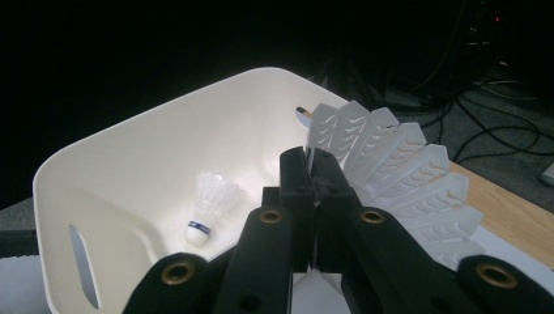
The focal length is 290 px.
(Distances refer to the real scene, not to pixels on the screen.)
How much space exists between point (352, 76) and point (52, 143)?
135.6 centimetres

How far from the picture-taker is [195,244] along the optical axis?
0.33 metres

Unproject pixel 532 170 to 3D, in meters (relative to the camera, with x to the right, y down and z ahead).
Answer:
(1.058, 0.059, 1.166)

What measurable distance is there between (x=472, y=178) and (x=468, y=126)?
1.23m

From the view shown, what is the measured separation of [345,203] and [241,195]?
307 mm

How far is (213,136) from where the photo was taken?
347mm

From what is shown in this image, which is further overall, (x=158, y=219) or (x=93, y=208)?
(x=158, y=219)

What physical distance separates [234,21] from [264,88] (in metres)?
1.03

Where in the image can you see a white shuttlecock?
(392,162)

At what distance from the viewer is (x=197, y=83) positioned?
129.0 centimetres

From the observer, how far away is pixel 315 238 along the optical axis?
0.08 metres

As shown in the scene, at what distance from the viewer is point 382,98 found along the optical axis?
1466mm

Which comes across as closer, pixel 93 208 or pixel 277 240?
pixel 277 240

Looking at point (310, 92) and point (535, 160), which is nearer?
point (310, 92)

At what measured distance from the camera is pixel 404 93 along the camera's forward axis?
158.5 centimetres

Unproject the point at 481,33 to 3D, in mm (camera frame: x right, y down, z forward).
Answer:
(1057, -634, 1452)

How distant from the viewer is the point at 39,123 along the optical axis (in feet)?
3.40

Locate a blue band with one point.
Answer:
(199, 228)

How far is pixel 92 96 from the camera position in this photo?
107.7 cm
